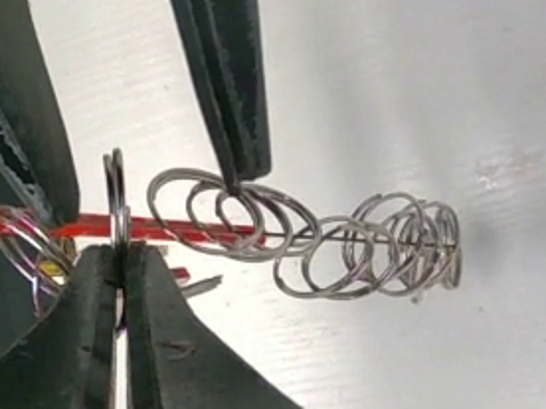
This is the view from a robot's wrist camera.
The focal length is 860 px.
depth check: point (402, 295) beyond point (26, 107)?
Yes.
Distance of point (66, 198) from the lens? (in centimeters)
14.0
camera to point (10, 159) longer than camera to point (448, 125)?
No.
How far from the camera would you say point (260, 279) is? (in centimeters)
38.6
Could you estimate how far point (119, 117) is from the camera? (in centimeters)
40.6
